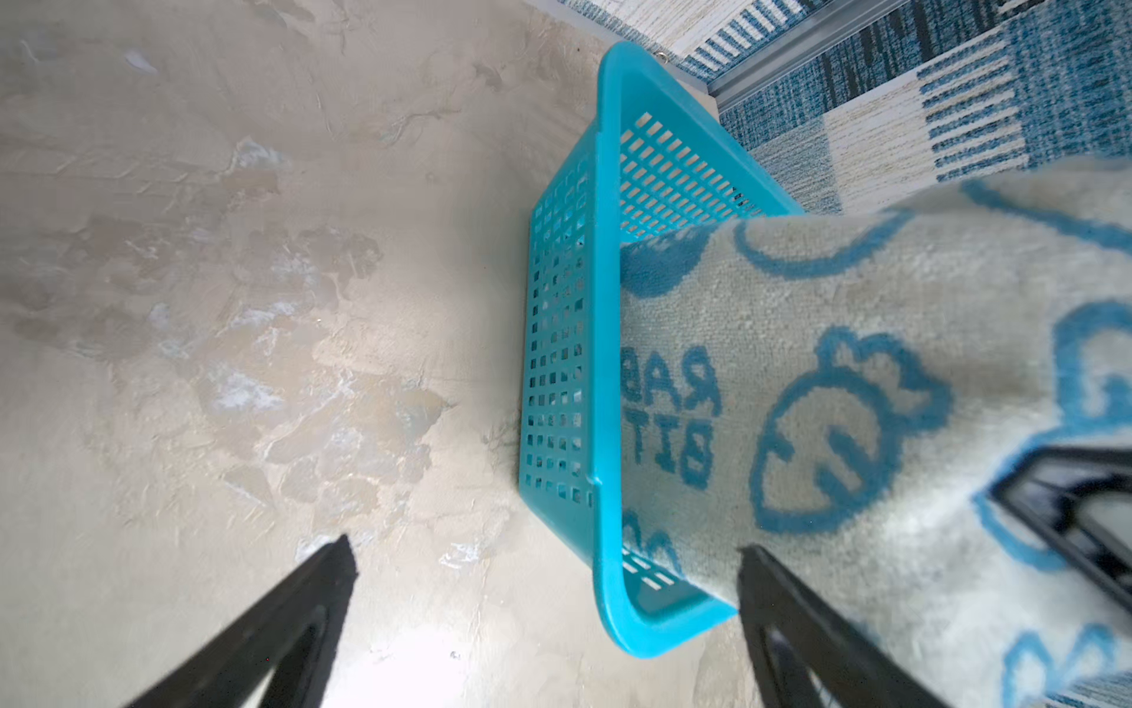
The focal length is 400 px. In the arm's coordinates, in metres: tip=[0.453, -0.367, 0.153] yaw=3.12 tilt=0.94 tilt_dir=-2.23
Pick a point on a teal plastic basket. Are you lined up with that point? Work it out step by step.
Teal plastic basket: at (654, 173)
Where the gripper would land if lowered vertically: (366, 508)
Error right in the picture ≈ 0.146 m
Error up in the picture ≈ 0.195 m
Picture right, in the arm's axes = (cos(yaw), sin(yaw)) = (cos(3.12), sin(3.12)) = (-1.000, 0.022)
Picture up, in the arm's axes = (-sin(yaw), cos(yaw)) = (-0.022, -1.000)
Move = error right * picture right + error up * picture up = 0.146 * (-1.000, 0.022) + 0.195 * (-0.022, -1.000) = (-0.150, -0.192) m
New position = tip + move = (0.453, -0.367) + (-0.150, -0.192) = (0.303, -0.559) m
Length of the move = sqrt((-0.150)^2 + (-0.192)^2) = 0.244 m
Lined up (within 0.02 m)? 0.244 >= 0.02, so no
